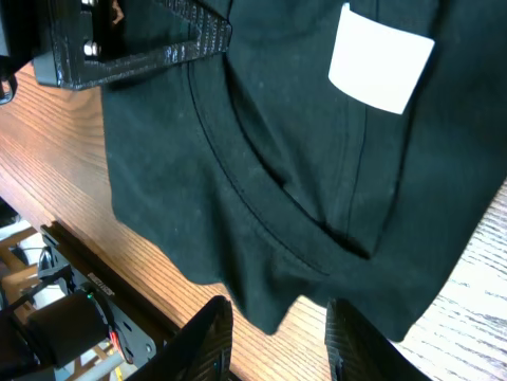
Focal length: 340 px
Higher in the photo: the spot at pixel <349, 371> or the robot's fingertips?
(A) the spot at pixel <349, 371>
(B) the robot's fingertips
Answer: (B) the robot's fingertips
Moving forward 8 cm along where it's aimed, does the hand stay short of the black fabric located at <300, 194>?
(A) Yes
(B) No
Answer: (A) Yes
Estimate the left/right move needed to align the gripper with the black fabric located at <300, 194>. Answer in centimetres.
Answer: 1.2 cm to the right
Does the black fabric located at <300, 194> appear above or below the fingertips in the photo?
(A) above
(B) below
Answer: (A) above
